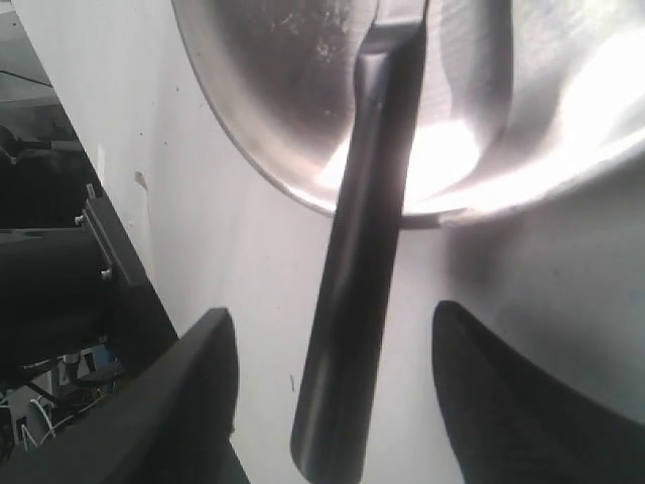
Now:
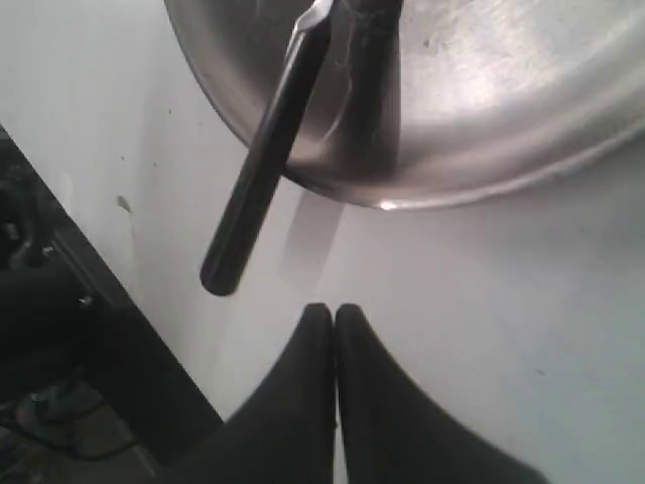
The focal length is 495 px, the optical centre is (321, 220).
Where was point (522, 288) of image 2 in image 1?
hidden
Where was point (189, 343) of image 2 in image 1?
[192, 327]
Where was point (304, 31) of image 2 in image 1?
moved
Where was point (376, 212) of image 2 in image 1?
hidden
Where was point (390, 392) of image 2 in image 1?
on the gripper
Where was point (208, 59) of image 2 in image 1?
[197, 36]
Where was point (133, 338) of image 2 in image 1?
[146, 314]
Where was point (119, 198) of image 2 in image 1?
[137, 173]
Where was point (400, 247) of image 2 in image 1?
hidden
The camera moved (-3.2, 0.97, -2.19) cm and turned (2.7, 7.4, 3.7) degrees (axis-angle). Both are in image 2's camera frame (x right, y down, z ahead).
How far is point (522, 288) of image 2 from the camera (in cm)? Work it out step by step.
In image 1: hidden, so can't triangulate
Depth ≈ 15.4 cm
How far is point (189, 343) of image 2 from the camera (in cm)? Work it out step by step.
In image 1: (192, 327)
Lens distortion: small
Corrected for the turn = (192, 327) rotated by (-2.7, -7.4, -3.7) degrees = (127, 368)
Disparity in x = 127 − 189 = -62 px
Pixels from centre = 127 − 321 = -194 px
Depth = (focal length × move right − pixels from centre × move ahead) / disparity = (495 × (-3.2) − (-194) × (-2.19)) / (-62) = (-1584 − 424.86) / (-62) = -2008.86 / (-62) = 32.4 cm
